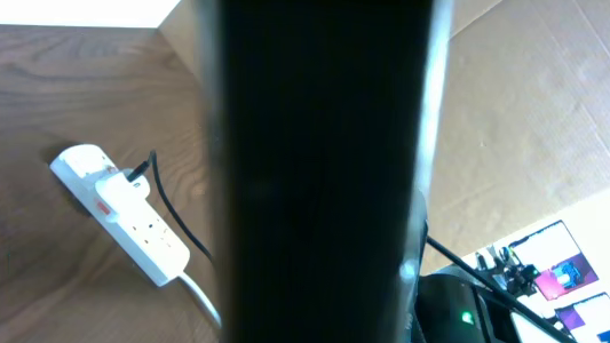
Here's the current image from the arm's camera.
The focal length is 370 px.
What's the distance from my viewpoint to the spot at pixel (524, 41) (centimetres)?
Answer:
The depth is 64 centimetres.
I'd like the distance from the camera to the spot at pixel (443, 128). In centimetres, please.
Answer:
Somewhere near 73 centimetres.
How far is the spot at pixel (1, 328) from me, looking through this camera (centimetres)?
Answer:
About 33 centimetres.
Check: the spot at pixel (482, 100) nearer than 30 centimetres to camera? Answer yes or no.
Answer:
No
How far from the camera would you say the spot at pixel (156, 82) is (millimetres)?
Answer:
Estimated at 709 millimetres.
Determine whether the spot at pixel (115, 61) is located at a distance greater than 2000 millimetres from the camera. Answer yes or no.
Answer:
No
